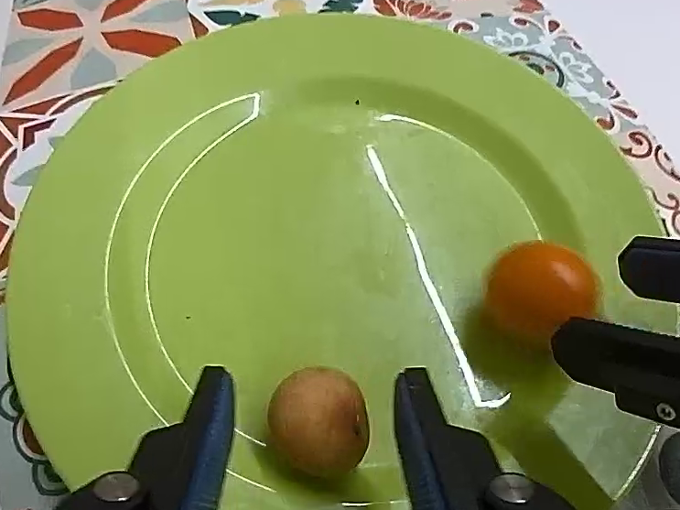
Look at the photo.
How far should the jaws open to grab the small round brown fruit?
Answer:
25 millimetres
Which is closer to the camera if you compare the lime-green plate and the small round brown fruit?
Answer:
The small round brown fruit
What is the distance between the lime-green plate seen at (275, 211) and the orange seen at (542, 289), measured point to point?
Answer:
91 millimetres
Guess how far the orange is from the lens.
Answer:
148 millimetres
